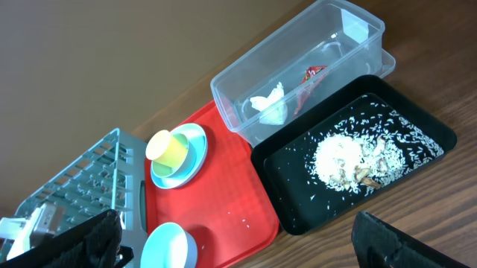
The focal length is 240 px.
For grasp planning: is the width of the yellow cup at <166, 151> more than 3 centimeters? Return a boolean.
True

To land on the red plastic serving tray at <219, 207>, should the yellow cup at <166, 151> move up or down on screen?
Down.

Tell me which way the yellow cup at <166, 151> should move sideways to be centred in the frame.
Right.

